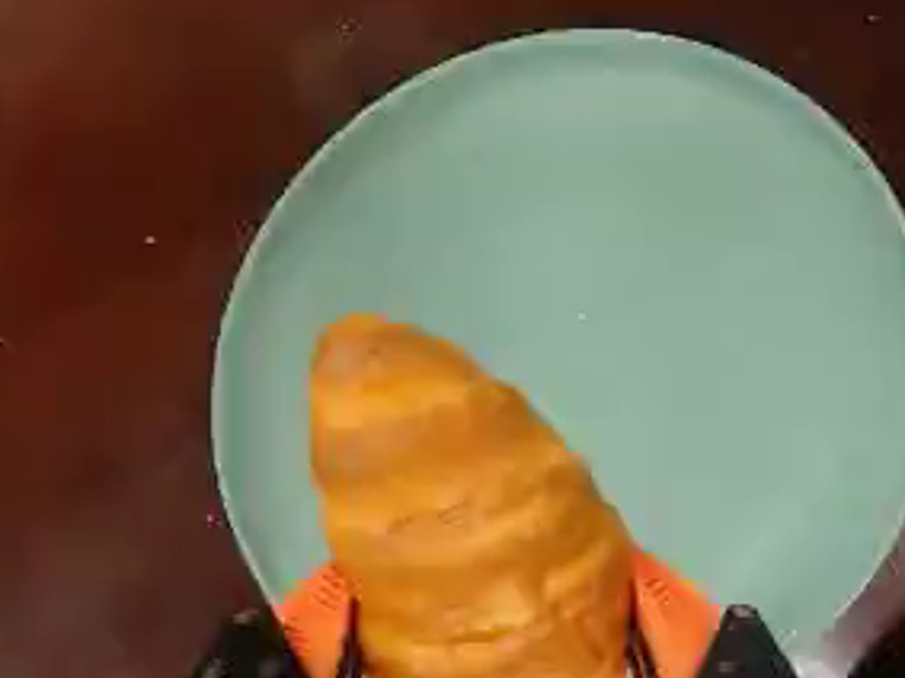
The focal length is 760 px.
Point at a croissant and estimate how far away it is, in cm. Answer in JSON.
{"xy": [471, 561], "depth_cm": 15.2}
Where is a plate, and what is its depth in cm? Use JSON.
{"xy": [733, 315], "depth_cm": 27.5}
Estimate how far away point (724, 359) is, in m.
0.280
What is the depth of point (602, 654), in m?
0.164
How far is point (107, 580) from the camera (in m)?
0.286
